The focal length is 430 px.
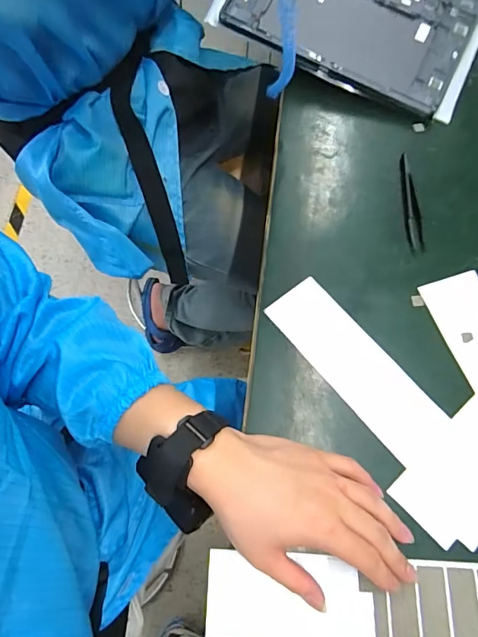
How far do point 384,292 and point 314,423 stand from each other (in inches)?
5.55

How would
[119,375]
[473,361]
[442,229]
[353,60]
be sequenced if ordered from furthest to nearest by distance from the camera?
1. [353,60]
2. [442,229]
3. [473,361]
4. [119,375]

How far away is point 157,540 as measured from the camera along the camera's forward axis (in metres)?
0.438

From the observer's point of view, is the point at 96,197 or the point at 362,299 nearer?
the point at 362,299

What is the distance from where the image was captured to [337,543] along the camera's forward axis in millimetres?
274

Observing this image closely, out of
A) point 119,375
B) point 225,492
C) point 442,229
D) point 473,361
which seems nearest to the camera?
point 225,492

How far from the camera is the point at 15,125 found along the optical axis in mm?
573

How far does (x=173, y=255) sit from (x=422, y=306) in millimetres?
397

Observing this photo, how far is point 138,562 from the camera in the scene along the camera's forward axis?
1.363 feet

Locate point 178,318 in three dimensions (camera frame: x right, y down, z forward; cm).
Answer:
(-13.0, 0.2, 92.2)

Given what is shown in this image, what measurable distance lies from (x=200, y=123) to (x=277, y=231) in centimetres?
33.7

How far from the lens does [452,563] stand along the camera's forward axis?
309 mm

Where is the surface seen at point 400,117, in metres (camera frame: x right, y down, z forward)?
(0.175, -0.216, 0.486)

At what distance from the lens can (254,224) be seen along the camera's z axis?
682mm

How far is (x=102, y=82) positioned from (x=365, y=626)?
634mm

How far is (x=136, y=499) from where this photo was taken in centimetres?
45.0

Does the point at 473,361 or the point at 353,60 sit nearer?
the point at 473,361

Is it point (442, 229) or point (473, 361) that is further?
point (442, 229)

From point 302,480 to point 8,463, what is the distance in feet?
0.608

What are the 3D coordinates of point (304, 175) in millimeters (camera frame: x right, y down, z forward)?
(66, -144, 451)

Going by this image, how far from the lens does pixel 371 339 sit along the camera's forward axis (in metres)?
0.377

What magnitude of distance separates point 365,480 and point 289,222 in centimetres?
24.9

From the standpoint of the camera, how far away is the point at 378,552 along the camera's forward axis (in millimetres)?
283
